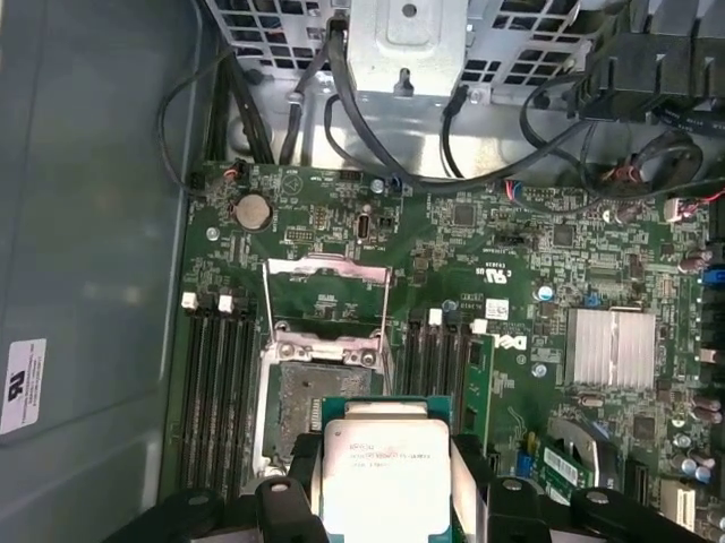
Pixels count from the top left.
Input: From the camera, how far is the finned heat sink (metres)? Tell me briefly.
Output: It's roughly 0.245m from the lens.
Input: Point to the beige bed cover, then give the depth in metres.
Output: This photo doesn't show any beige bed cover.
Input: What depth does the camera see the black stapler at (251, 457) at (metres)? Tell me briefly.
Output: I can't tell, because I don't see any black stapler.
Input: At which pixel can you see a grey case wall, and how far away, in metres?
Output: (91, 226), 0.179m
